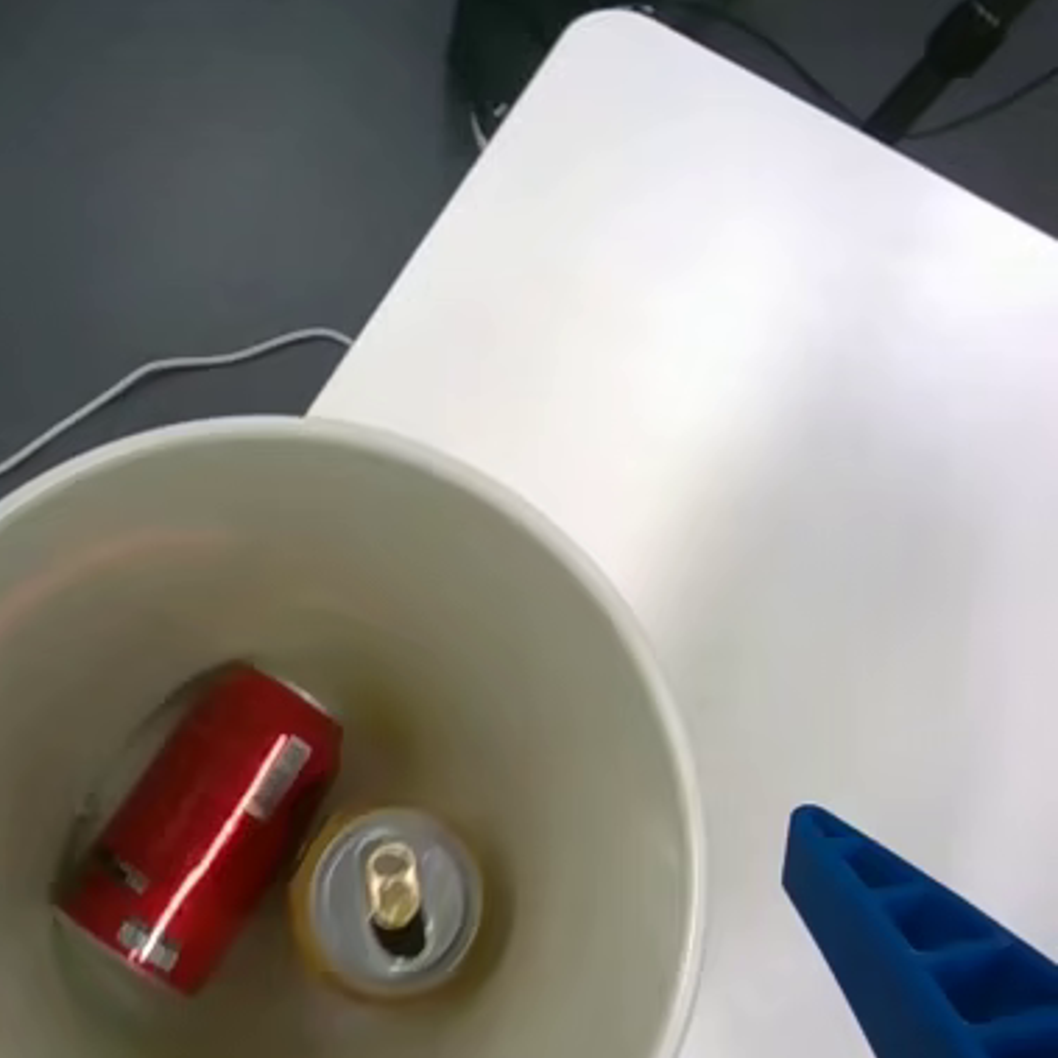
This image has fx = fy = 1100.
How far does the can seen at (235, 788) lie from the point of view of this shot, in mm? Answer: Around 414 mm.
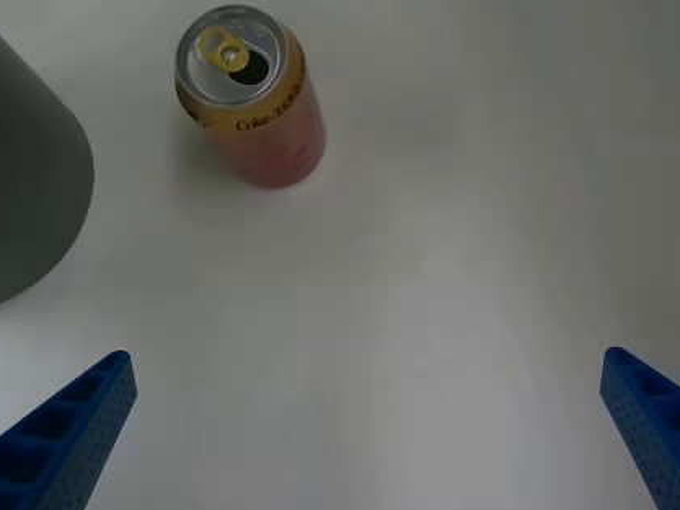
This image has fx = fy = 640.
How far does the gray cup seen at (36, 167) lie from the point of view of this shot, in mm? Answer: Around 349 mm.
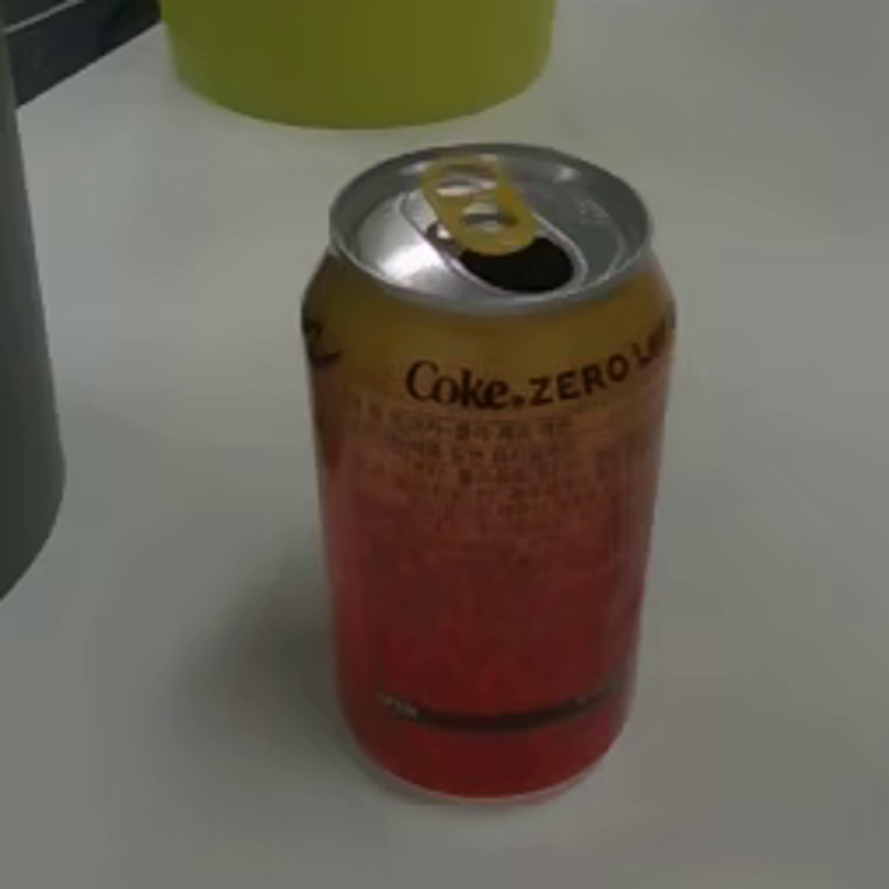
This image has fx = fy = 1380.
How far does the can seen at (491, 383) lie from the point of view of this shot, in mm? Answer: Around 221 mm.
